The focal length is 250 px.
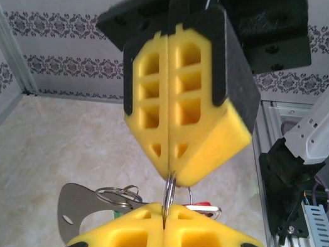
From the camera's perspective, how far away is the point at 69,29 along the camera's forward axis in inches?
27.20

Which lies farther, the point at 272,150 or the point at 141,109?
the point at 272,150

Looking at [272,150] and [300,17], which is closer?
[300,17]

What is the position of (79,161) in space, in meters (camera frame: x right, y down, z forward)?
(-0.209, 0.093, 0.608)

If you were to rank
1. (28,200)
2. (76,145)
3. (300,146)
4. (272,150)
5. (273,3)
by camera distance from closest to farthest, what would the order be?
(273,3) → (300,146) → (272,150) → (28,200) → (76,145)

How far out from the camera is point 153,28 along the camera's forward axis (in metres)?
0.12

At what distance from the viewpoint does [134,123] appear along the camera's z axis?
112 mm

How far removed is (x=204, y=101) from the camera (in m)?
0.09

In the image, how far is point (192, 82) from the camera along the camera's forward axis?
10.2 cm

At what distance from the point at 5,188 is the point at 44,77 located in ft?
1.34

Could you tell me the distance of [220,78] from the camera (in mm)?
90

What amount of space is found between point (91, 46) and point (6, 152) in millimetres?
371

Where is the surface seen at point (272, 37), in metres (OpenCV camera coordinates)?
(0.056, -0.044, 0.127)

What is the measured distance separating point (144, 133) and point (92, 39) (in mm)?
673

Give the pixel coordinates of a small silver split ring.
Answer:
(170, 190)

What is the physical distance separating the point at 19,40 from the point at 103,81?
0.28 metres

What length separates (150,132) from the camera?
0.11 metres

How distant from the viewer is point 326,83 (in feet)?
2.27
